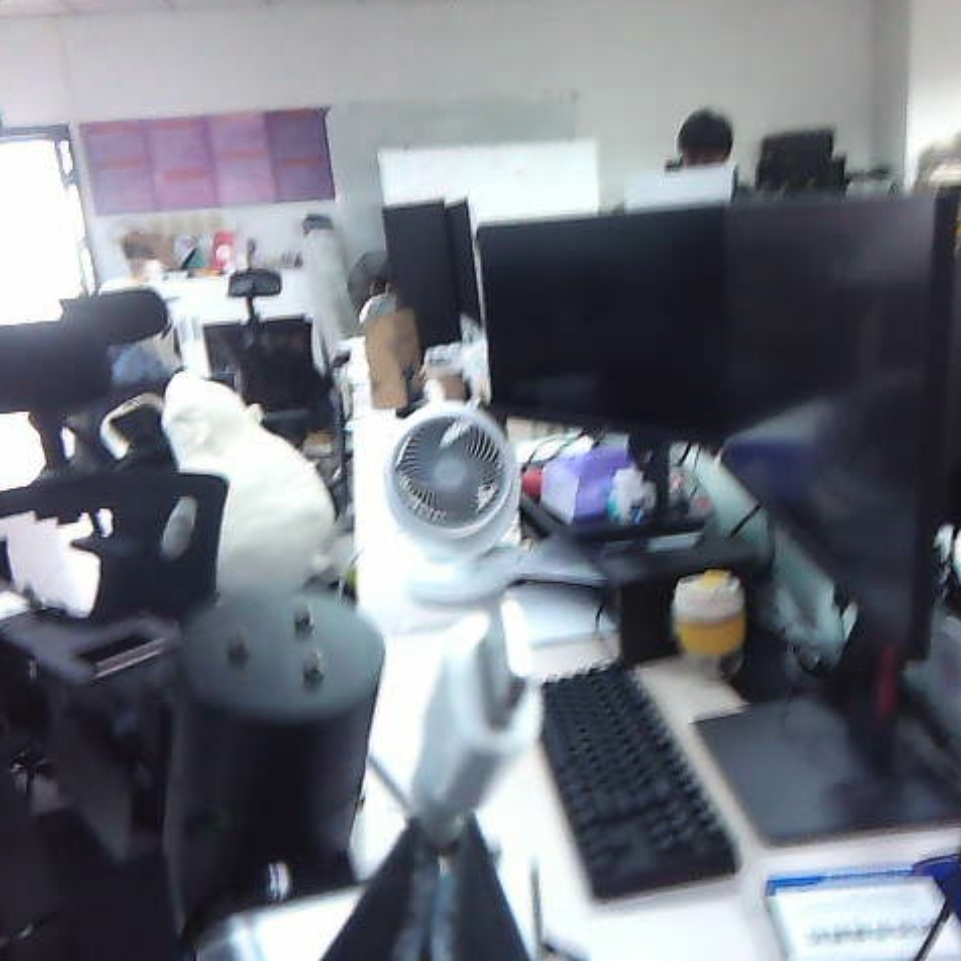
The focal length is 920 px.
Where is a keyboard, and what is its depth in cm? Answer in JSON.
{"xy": [638, 786], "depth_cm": 93.0}
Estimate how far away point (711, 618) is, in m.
1.160
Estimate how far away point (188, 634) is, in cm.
26.9
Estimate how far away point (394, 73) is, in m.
4.948
